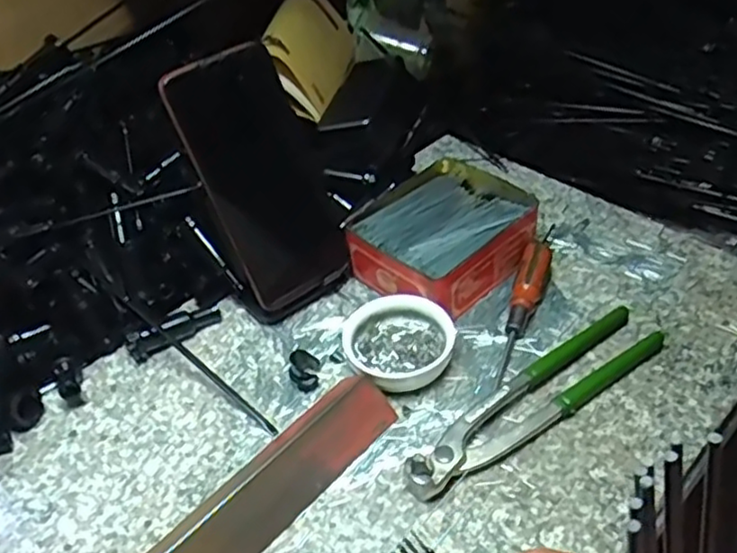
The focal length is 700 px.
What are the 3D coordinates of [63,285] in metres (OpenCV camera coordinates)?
(-0.215, 0.007, 0.509)

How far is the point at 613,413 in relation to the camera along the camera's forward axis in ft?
1.420

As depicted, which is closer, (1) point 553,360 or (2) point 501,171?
(1) point 553,360

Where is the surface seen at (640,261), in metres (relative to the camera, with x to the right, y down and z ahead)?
(0.212, -0.012, 0.537)

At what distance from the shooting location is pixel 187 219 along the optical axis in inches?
21.05

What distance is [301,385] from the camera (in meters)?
0.468

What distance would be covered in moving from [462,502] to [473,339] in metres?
0.130

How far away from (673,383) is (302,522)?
25.3 cm

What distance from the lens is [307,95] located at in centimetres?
62.7

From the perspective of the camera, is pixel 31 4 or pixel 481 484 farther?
pixel 31 4

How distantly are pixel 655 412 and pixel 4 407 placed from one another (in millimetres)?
414

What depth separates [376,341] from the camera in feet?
1.600

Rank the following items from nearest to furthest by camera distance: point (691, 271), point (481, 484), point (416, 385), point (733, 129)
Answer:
1. point (481, 484)
2. point (416, 385)
3. point (691, 271)
4. point (733, 129)

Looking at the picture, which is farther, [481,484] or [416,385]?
[416,385]

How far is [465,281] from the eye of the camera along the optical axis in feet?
1.635

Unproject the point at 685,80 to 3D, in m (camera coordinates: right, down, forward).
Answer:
(0.279, -0.172, 0.611)

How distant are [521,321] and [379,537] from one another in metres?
0.180

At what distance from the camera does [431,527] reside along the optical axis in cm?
38.6

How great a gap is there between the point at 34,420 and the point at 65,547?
0.102 meters

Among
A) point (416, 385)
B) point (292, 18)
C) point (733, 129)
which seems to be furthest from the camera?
point (292, 18)

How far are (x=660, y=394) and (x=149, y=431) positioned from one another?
332 millimetres

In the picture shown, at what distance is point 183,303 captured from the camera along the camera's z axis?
1.803ft

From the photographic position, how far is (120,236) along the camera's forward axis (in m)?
0.538
